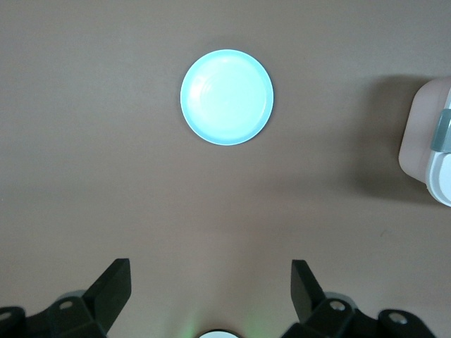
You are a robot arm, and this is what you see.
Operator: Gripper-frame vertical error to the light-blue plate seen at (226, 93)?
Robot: up: 0.186 m
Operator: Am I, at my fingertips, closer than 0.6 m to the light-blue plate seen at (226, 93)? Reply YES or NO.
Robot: YES
